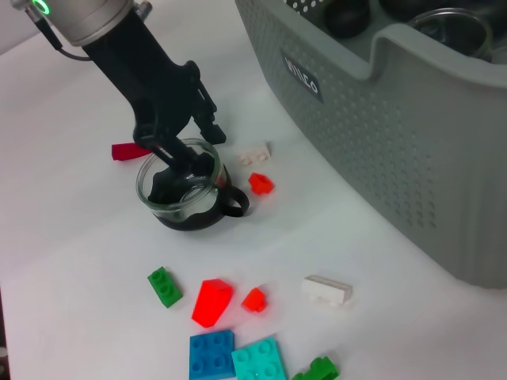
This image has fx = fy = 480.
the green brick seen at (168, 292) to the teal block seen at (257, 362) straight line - 96 mm
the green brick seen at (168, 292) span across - 15 mm
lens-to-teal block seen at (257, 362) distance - 326 mm
